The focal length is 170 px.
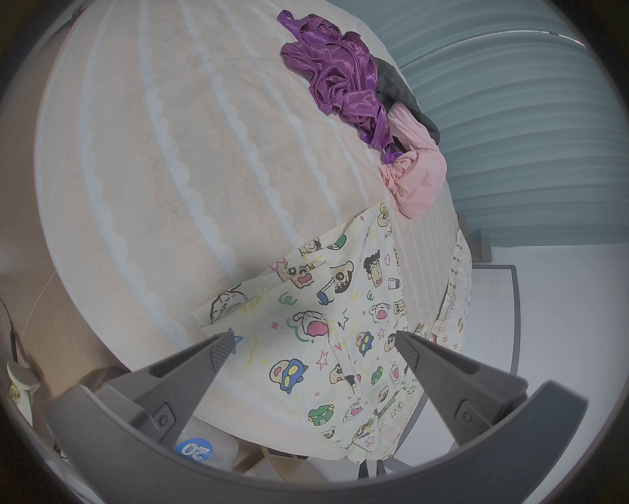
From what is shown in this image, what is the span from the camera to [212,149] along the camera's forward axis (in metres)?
0.137

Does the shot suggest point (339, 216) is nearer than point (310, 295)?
No

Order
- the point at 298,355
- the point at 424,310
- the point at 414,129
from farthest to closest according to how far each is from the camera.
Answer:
the point at 424,310 → the point at 414,129 → the point at 298,355

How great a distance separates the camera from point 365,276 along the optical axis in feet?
0.881

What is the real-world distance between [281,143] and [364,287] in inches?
9.48

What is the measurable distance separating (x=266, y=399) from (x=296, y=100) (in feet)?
1.313

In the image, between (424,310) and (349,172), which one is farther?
(424,310)

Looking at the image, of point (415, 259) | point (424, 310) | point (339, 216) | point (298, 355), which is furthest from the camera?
point (424, 310)

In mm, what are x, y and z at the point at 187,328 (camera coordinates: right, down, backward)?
(-111, 67, -121)

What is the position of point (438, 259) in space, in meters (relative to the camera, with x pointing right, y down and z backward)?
(0.491, 0.030, -0.576)

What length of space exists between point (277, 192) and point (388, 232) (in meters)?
0.219

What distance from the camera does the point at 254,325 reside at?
0.144 metres

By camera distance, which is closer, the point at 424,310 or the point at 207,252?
the point at 207,252

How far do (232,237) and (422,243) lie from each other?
499mm

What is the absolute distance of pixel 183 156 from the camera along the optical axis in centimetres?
12.0

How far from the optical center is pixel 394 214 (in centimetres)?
34.0

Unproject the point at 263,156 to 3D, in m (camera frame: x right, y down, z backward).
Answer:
(-0.056, -0.106, -0.171)

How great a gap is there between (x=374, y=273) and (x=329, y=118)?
0.886 feet

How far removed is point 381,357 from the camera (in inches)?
12.16

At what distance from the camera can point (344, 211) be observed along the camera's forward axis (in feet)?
0.801

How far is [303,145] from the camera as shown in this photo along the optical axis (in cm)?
20.3

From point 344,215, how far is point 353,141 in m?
0.146

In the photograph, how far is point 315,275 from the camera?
174mm
